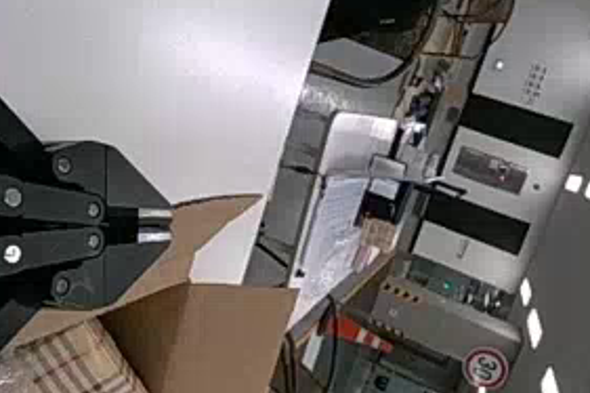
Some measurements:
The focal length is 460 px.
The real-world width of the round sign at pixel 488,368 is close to 0.45 m.
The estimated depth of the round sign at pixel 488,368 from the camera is 4.71 m.
